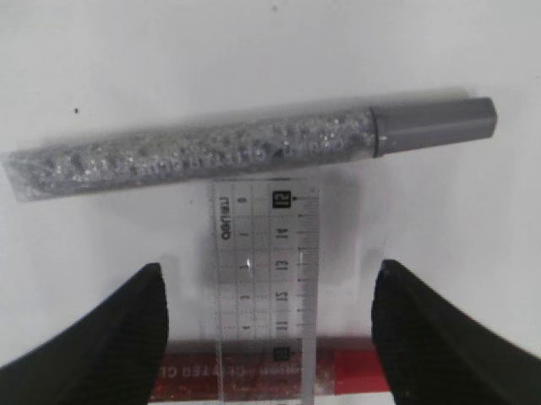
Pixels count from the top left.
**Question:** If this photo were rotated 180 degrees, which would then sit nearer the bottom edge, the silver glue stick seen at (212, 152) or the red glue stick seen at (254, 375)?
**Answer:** The silver glue stick

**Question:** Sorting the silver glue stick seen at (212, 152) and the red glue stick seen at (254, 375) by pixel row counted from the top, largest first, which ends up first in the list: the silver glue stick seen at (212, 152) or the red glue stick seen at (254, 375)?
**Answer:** The red glue stick

